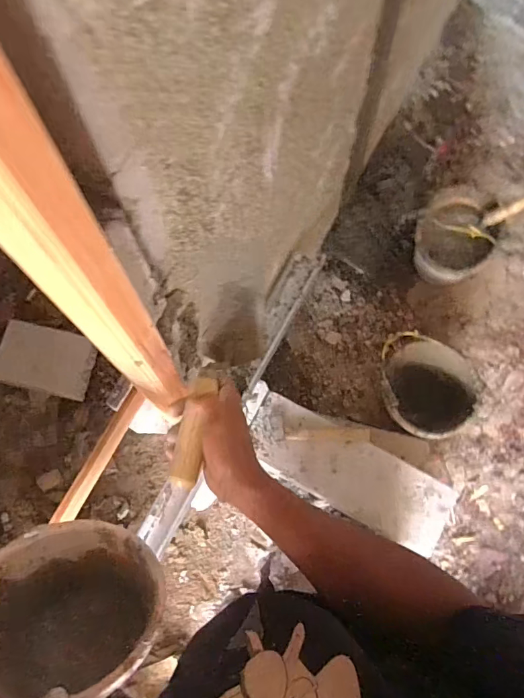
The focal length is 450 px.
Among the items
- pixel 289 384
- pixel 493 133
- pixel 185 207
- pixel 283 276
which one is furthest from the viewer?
pixel 493 133

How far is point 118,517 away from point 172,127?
1104 millimetres

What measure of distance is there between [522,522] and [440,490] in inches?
12.90

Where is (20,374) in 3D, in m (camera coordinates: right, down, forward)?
(-0.753, 0.096, 1.421)

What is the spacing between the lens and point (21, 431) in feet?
4.549

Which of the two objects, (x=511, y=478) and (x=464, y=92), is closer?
(x=511, y=478)

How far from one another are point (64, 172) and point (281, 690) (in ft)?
1.440

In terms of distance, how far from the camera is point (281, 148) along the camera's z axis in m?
0.869

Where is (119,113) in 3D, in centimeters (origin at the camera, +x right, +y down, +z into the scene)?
(-12.6, -20.1, 44.8)

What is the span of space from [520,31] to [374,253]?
1139 mm

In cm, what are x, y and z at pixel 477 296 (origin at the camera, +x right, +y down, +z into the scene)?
(67.5, -14.3, 144.1)

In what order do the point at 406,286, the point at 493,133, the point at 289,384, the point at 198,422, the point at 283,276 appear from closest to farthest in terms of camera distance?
the point at 198,422 < the point at 283,276 < the point at 289,384 < the point at 406,286 < the point at 493,133

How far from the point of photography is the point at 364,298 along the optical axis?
60.35 inches

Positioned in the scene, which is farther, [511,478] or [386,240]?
[386,240]

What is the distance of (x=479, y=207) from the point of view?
4.598 ft

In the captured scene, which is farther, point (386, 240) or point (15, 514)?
point (386, 240)

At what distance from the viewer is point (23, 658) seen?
23.90 inches

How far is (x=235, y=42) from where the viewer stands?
582mm

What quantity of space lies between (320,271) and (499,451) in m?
0.795

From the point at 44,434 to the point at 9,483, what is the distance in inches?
6.94

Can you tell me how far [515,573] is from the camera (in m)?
1.191

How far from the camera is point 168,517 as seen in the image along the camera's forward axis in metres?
0.985

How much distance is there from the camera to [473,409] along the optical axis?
1.250 m
